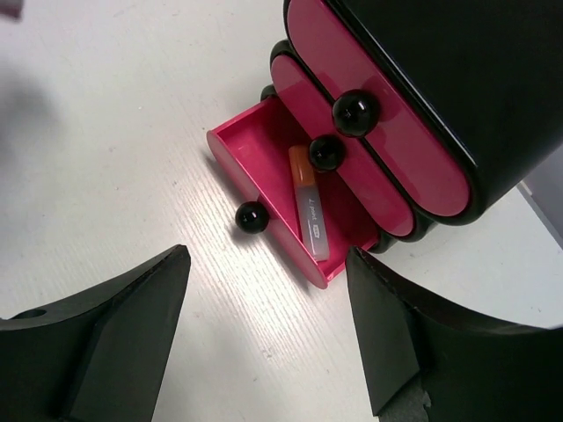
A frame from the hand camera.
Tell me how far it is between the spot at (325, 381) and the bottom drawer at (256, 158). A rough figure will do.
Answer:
around 22 cm
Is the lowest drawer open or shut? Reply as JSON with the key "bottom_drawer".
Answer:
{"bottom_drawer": "open"}
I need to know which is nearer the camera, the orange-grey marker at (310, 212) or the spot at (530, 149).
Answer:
the spot at (530, 149)
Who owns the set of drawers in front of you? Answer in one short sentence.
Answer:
I can't tell from the photo who owns it.
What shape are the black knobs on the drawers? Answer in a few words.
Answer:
Round, like balls
